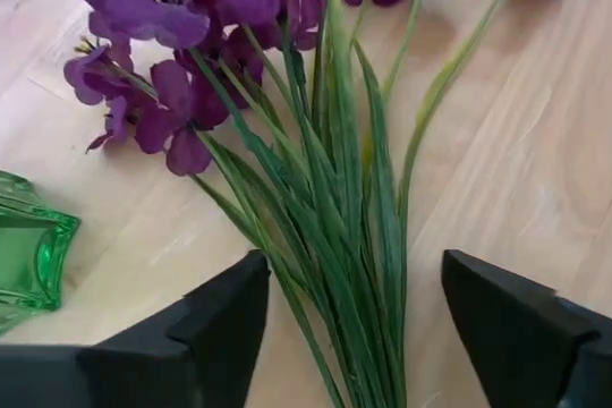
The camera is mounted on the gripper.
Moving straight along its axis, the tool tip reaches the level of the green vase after 0.012 metres.
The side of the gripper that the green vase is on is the left.
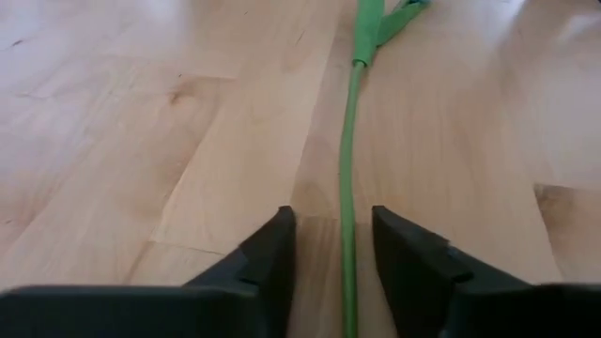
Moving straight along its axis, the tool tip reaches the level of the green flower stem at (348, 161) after 0.018 metres.
